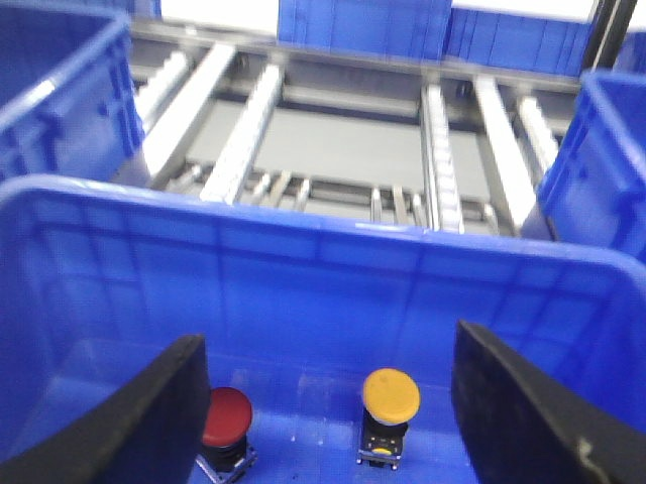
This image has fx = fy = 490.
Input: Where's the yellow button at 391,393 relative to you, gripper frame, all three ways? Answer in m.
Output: 0.043 metres to the right, 0.141 metres down and 0.165 metres forward
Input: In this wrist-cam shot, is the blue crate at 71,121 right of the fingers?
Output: no
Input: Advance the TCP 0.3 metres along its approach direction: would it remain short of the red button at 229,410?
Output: no
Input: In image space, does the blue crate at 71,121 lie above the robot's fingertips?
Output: yes
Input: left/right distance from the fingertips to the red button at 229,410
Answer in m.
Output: 0.059 metres to the left
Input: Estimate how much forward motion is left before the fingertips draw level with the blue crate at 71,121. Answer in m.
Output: 0.368 metres
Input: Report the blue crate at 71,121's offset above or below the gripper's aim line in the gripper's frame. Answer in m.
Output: 0.005 metres up
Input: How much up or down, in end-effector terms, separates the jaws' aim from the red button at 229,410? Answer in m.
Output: 0.140 metres down
